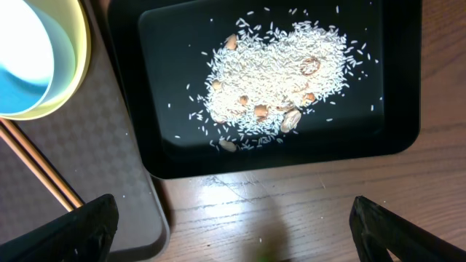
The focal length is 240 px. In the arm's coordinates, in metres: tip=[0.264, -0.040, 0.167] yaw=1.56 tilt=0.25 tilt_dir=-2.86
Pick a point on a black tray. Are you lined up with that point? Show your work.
Black tray: pixel (156, 28)
Going straight down, the gripper lands at: (243, 131)
Offset right in the picture: about -0.094 m
Offset up in the picture: about 0.111 m
Picture right, in the arm's axes = (cos(yaw), sin(yaw)) = (cos(1.56), sin(1.56)) = (0.011, 1.000)
Picture up, in the arm's axes = (-sin(yaw), cos(yaw)) = (-1.000, 0.011)
Move = offset right * picture right + offset up * picture up = -0.094 * (0.011, 1.000) + 0.111 * (-1.000, 0.011) = (-0.112, -0.093) m
New position = tip + move = (0.264, -0.040) + (-0.112, -0.093) = (0.152, -0.133) m
Length of the move = sqrt((-0.112)^2 + (-0.093)^2) = 0.146 m
Lined up (within 0.02 m)? 0.146 >= 0.02, so no
